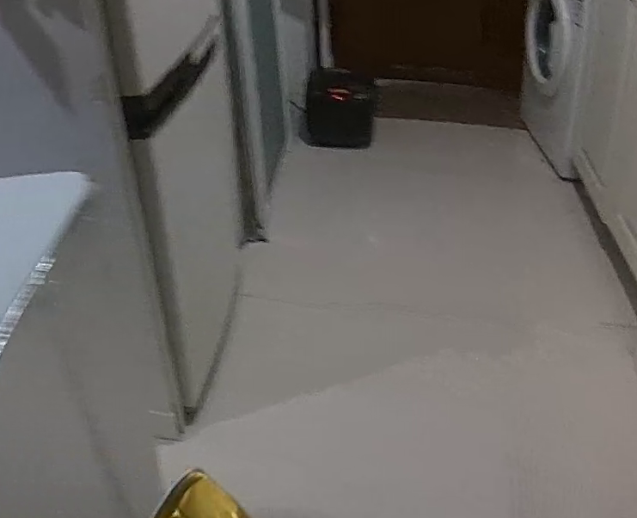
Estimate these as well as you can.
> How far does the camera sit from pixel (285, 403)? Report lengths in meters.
1.34 meters
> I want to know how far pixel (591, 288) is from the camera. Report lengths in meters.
1.71 meters
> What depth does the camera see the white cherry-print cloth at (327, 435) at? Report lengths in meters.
There isn't a white cherry-print cloth in this view.
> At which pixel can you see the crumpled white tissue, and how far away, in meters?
I don't see any crumpled white tissue in this image.
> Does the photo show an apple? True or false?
false
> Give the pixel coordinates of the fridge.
(177, 103)
